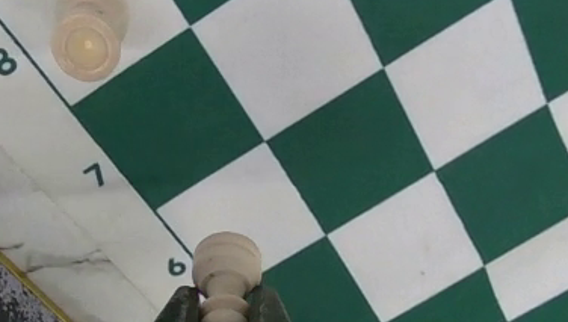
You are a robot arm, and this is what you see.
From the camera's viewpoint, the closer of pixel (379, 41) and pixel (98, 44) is pixel (98, 44).
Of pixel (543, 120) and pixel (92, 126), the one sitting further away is pixel (543, 120).
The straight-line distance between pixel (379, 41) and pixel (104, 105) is 73 mm.
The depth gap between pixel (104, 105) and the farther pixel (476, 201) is 35 mm.
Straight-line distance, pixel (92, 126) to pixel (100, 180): 16 mm.
